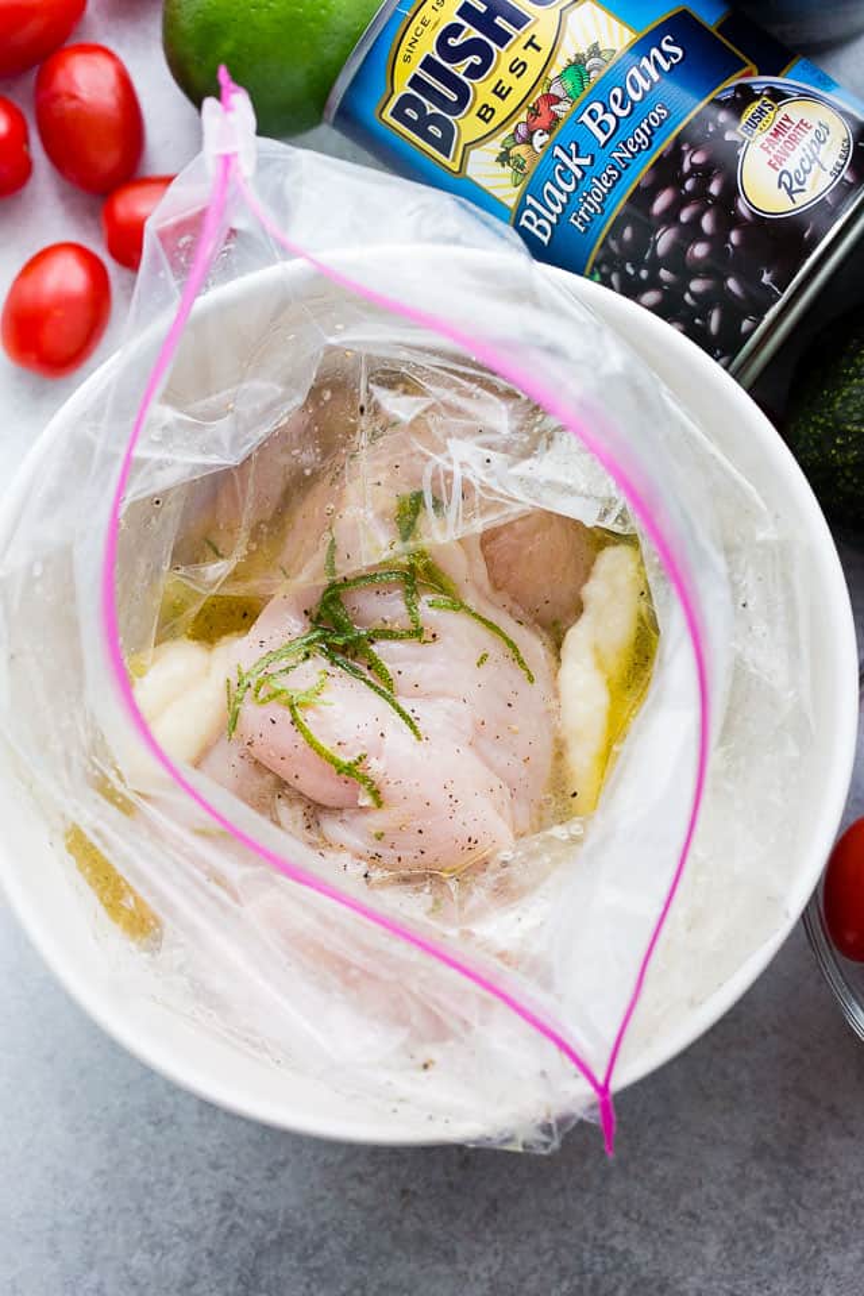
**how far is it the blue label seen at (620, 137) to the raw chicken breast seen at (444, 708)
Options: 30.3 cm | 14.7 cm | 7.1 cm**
14.7 cm

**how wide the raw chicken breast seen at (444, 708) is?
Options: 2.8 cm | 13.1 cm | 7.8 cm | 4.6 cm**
7.8 cm

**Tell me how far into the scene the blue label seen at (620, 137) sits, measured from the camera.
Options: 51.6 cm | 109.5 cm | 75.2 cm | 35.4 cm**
51.6 cm

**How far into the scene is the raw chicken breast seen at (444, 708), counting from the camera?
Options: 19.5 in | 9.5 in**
19.5 in

